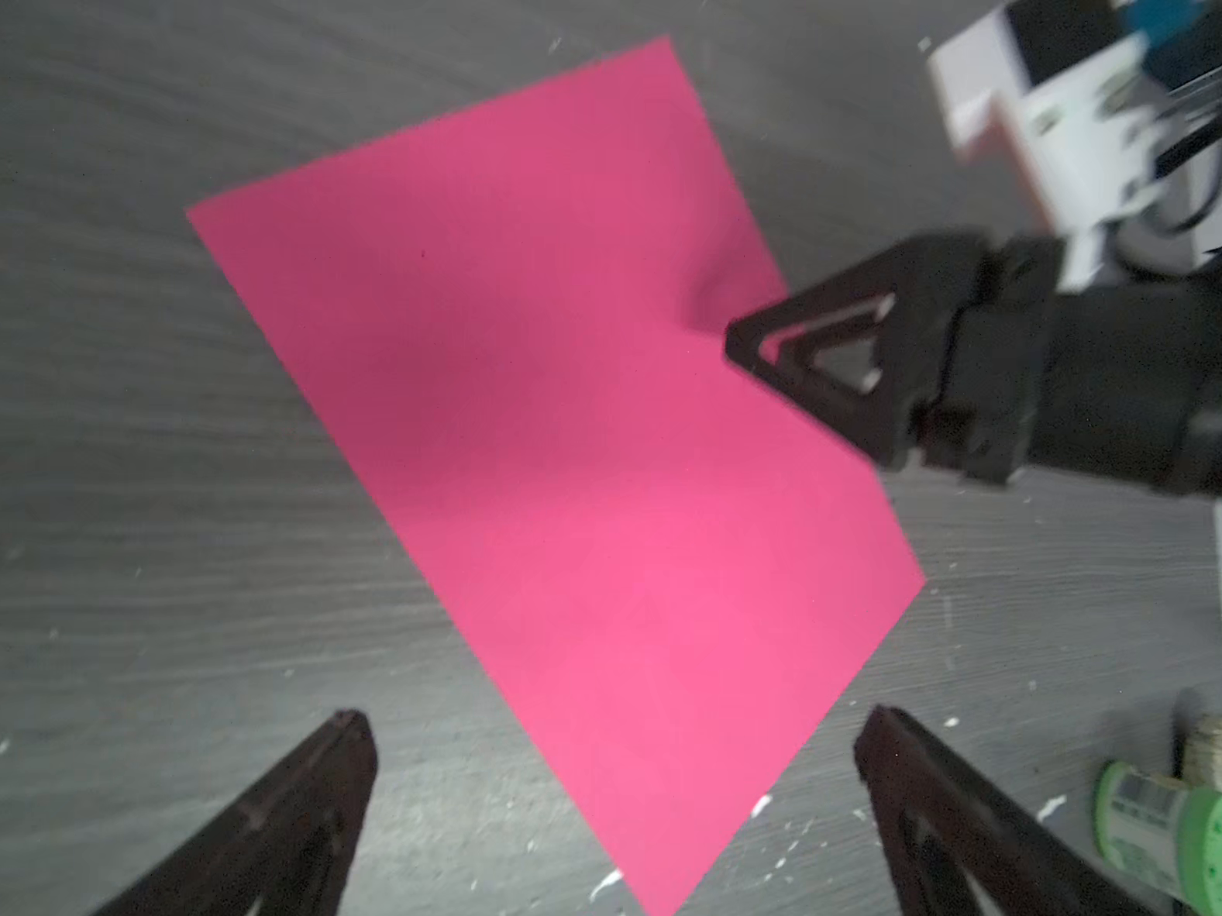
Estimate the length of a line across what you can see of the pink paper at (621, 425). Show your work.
Physical span ≈ 29.7 cm
Endpoints: (425, 125), (816, 724)
Span in pixels = sqrt((816 - 425)^2 + (724 - 125)^2) = 715 px
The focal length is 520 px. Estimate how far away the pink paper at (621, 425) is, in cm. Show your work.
Depth = focal length * physical span / span in pixels = 520 * 29.7 / 715 = 21.6 cm
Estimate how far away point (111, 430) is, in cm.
14.8
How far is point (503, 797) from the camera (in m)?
0.187
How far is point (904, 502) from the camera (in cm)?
29.3
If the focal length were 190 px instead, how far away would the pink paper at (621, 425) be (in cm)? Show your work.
Depth = focal length * physical span / span in pixels = 190 * 29.7 / 715 = 7.9 cm
